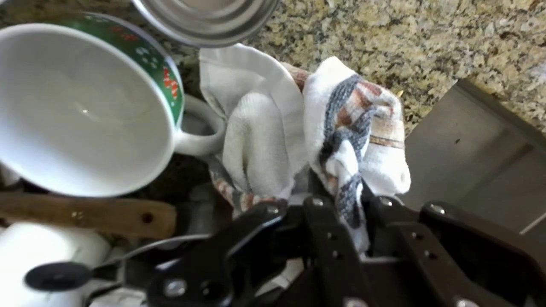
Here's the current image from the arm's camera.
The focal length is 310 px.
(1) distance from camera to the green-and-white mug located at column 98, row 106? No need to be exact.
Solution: Approximately 10 inches
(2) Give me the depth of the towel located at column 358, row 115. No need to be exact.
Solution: Approximately 6 inches
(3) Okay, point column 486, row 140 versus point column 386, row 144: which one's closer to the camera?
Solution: Point column 386, row 144
